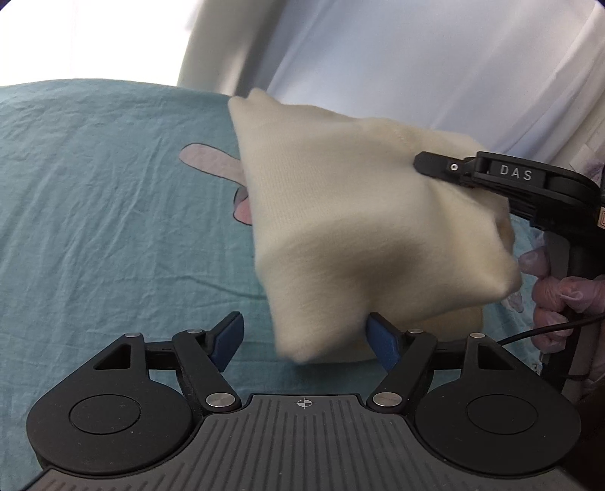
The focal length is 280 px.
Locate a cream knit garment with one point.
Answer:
[358,226]

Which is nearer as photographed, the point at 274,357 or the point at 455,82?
the point at 274,357

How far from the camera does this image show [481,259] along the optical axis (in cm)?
14.1

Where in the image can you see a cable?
(529, 334)

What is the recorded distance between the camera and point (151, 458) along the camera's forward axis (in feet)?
0.12

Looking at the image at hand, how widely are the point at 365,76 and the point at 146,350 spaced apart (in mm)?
486

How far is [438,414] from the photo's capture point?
0.05m

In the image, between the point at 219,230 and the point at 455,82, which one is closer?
the point at 219,230

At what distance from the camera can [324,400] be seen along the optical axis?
61 millimetres

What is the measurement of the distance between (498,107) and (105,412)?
2.354 ft

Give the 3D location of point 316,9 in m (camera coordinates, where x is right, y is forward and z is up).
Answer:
(0.020, 0.289, 0.342)

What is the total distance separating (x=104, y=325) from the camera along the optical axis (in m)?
0.13

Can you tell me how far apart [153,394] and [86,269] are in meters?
0.13

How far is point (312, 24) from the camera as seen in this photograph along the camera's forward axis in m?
0.31

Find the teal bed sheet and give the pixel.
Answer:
[113, 207]

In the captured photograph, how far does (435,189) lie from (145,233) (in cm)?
19.3

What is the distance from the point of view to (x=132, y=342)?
3.27 inches

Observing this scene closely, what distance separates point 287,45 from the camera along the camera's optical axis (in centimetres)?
33.6

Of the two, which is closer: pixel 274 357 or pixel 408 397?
pixel 408 397

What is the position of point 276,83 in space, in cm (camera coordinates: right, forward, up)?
(-4.1, 39.1, 26.6)
